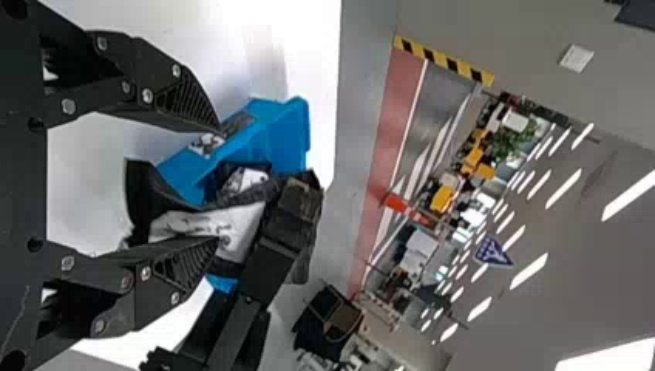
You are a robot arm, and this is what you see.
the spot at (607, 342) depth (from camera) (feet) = 10
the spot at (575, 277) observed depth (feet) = 14
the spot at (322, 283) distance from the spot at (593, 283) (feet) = 11
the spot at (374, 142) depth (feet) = 12
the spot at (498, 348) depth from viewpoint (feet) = 16
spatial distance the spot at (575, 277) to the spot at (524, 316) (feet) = 3
